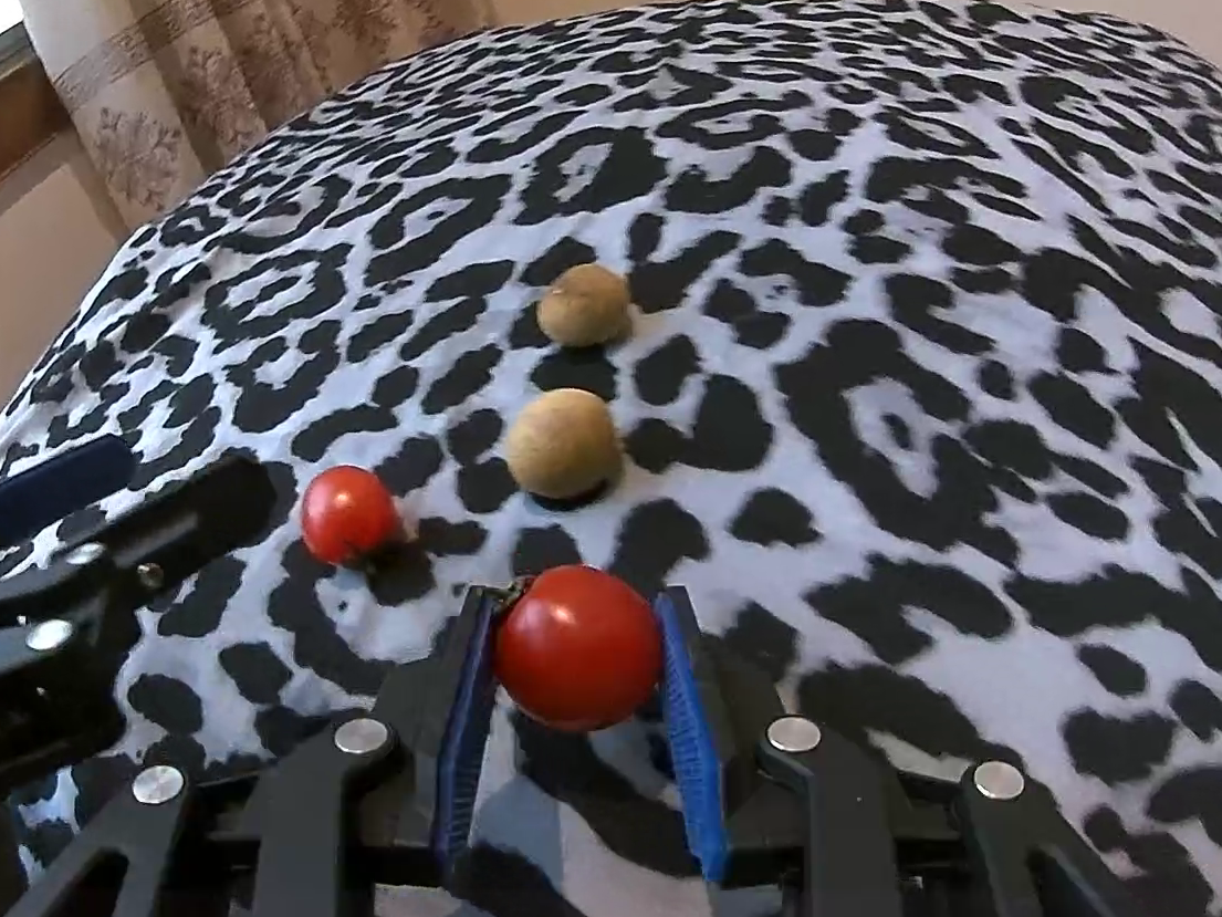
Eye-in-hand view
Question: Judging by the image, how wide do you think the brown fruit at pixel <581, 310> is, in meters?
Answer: 0.030 m

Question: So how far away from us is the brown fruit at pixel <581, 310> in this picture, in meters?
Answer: 0.205 m

